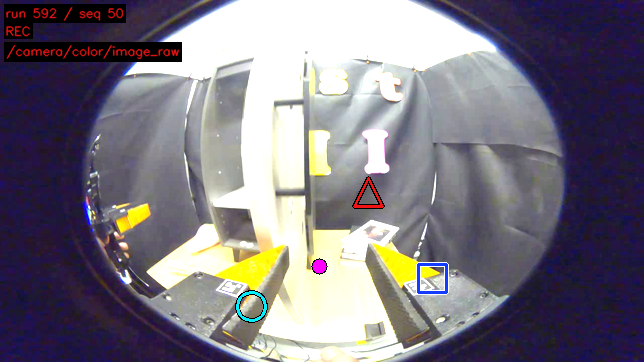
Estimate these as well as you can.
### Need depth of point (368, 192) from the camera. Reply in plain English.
Point (368, 192) sits about 94.7 cm away.

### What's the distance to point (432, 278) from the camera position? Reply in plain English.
That's 6.9 cm.

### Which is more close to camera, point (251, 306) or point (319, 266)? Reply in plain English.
Point (251, 306) is nearer the lens.

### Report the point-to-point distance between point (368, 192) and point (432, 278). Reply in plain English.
I get 91.1 cm.

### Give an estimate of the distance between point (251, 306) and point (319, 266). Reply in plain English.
It's about 61.1 cm.

